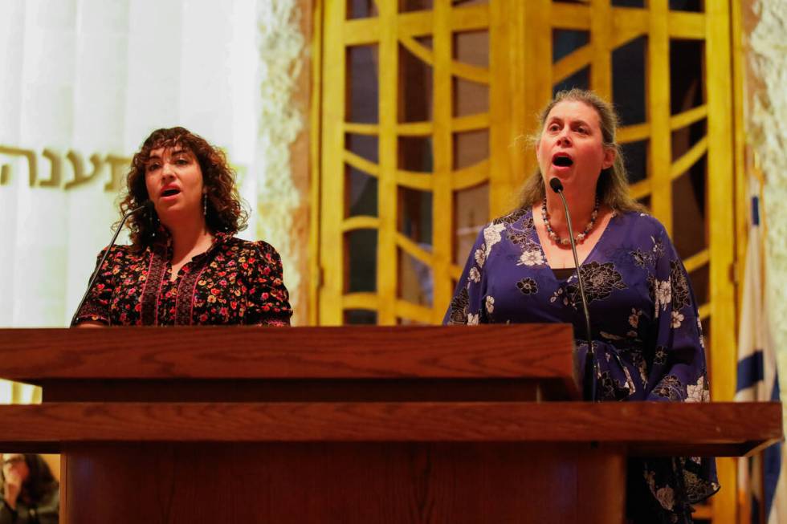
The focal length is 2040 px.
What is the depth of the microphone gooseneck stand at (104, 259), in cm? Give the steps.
Opposite edges: (148, 202), (69, 326)
Actual size: about 31.1 cm
Apparent size = sqrt((148 - 69)^2 + (326 - 202)^2) = 147 px
Depth = focal length * actual size / apparent size = 2040 * 31.1 / 147 = 431.6 cm
